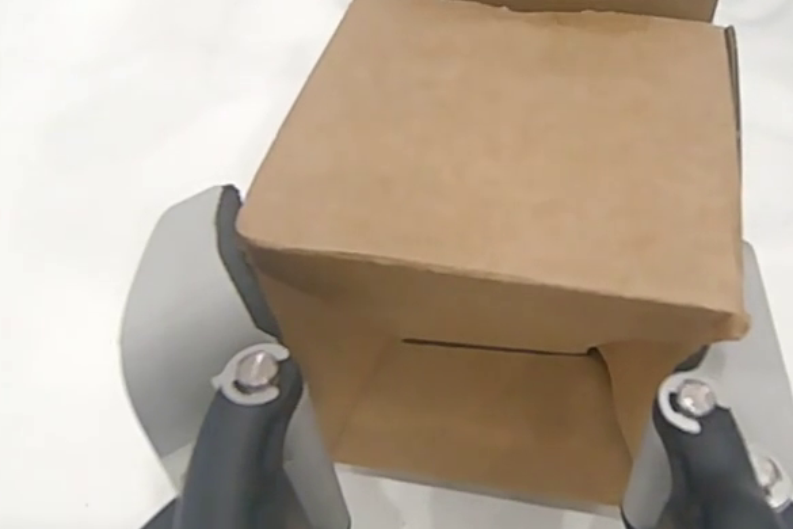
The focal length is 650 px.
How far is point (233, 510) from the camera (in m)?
0.07
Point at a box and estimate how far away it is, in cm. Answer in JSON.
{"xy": [488, 223], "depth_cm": 10.6}
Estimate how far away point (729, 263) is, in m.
0.10
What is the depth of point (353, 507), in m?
0.16
